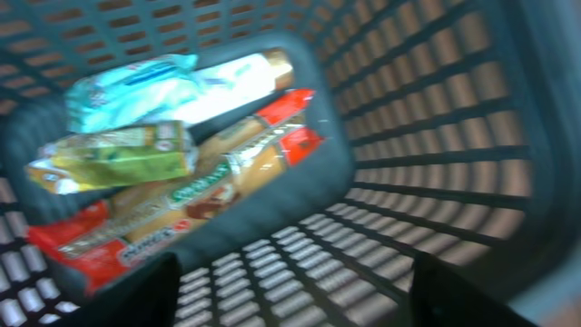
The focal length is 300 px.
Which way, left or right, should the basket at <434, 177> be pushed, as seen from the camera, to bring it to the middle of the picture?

left

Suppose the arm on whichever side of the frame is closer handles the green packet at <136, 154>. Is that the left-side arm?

yes

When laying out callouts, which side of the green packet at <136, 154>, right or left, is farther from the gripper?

left

